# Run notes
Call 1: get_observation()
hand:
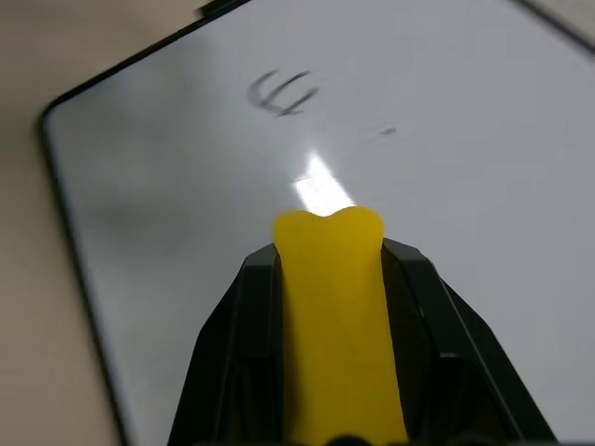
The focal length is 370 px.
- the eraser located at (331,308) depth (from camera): 0.083 meters
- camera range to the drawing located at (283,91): 0.138 meters
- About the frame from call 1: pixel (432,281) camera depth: 0.076 meters
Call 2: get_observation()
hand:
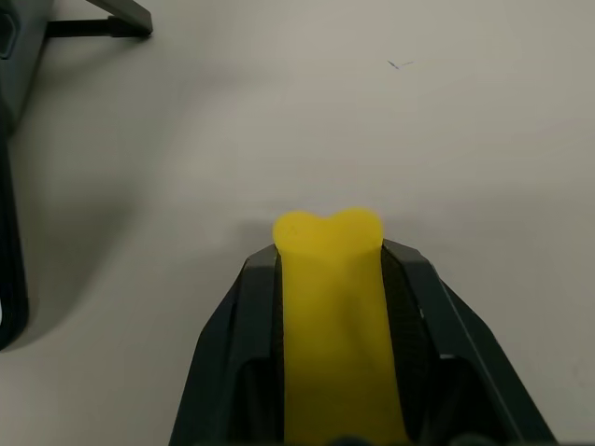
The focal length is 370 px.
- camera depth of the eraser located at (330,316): 0.084 meters
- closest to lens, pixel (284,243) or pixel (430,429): Pixel (430,429)
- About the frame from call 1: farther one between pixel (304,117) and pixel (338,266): Pixel (304,117)
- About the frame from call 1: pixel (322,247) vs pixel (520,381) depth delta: 0.035 meters
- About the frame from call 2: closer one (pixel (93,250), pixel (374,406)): Pixel (374,406)
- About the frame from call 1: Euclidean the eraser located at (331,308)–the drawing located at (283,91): 0.088 meters
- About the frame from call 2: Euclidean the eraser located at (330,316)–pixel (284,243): 0.022 meters
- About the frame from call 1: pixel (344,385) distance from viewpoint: 0.077 meters
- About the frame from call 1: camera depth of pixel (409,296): 0.074 meters
